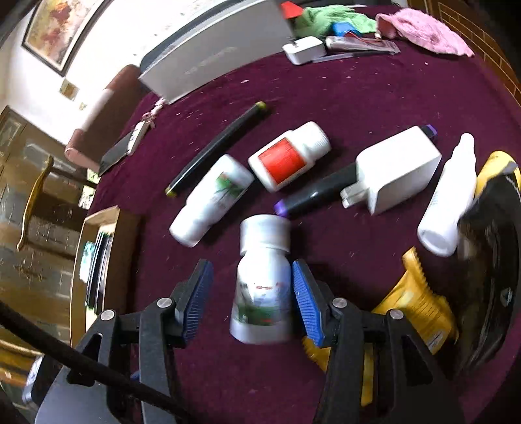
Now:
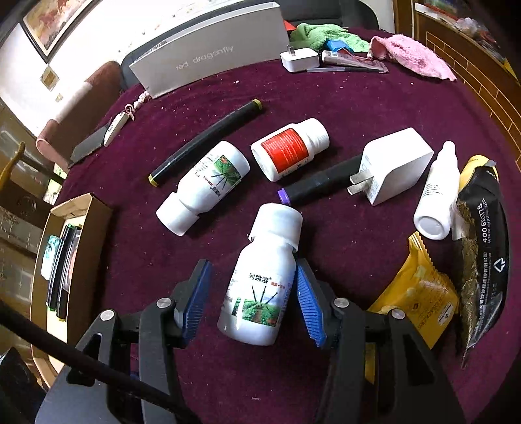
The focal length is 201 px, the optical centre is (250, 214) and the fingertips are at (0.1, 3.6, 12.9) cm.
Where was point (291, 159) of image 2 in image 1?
[288, 169]
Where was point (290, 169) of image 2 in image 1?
[289, 179]
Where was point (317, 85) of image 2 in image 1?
[323, 77]
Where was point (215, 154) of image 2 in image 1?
[216, 170]
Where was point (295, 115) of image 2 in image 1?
[300, 115]
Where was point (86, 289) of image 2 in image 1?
[118, 292]
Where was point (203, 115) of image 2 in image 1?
[214, 120]
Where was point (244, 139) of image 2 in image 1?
[248, 148]
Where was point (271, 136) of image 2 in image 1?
[267, 148]
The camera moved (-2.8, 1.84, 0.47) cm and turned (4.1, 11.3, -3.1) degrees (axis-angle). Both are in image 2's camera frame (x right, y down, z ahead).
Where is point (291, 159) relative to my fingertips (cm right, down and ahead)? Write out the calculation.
Match in image 1: (288, 169)
Lens distortion: small
Corrected for the turn = (288, 169) rotated by (-4.1, -11.3, 3.1) degrees = (250, 186)
Shift in x = 250 - 291 = -41 px
Pixels from centre = 250 - 250 = 0 px
Depth = (focal length × move right - pixels from centre × move ahead) / shift = (201 × (-2.8) - 0 × 0.47) / (-41) = (-562.8 - 0) / (-41) = -562.8 / (-41) = 13.7 cm
Right of the camera ≈ 2.9 cm
Down from the camera ≈ -3.9 cm
From the fingertips = (right, down, depth) - fingertips = (2.9, -3.9, 13.7) - (0.1, 3.6, 12.9) = (2.8, -7.5, 0.8) cm
Would the fingertips close on that exact spot? no
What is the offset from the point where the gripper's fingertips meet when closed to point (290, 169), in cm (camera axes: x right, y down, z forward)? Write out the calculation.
Match in image 1: (289, 179)
Lens distortion: small
Corrected for the turn = (289, 179) rotated by (-4.1, -11.3, 3.1) degrees = (250, 195)
Shift in x = 250 - 290 = -40 px
Pixels from centre = 250 - 250 = 0 px
Depth = (focal length × move right - pixels from centre × move ahead) / shift = (201 × (-2.8) - 0 × 0.47) / (-40) = (-562.8 - 0) / (-40) = -562.8 / (-40) = 14.1 cm
Right of the camera ≈ 2.9 cm
Down from the camera ≈ -3.3 cm
From the fingertips = (right, down, depth) - fingertips = (2.9, -3.3, 14.1) - (0.1, 3.6, 12.9) = (2.8, -6.9, 1.2) cm
Would the fingertips close on that exact spot? no
